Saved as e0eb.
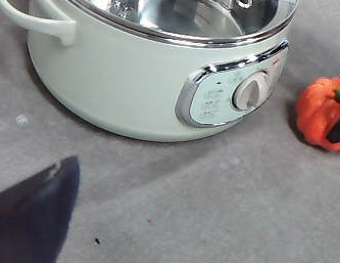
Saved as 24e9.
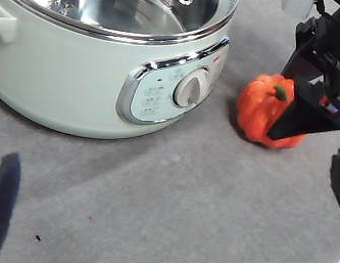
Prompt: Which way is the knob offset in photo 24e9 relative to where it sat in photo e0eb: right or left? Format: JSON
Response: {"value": "left"}

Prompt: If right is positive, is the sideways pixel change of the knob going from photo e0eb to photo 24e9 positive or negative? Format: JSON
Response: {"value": "negative"}

